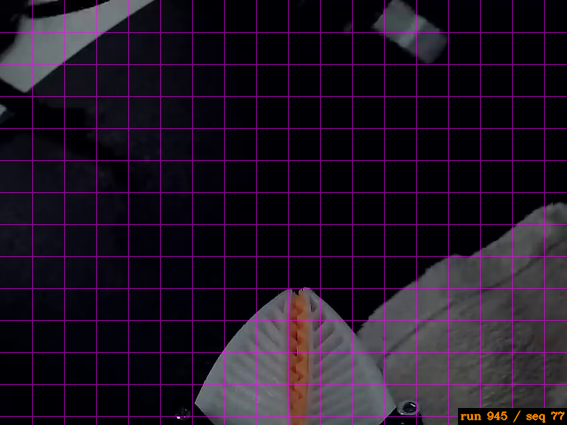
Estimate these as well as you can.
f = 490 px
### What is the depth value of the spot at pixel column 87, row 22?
271mm

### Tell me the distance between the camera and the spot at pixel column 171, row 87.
249mm

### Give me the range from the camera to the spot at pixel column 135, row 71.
253mm

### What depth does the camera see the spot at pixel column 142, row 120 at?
243mm

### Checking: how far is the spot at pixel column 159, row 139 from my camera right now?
241mm

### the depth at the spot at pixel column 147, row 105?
246mm

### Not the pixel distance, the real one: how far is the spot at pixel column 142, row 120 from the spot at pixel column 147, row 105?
9mm

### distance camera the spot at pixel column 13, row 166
261mm

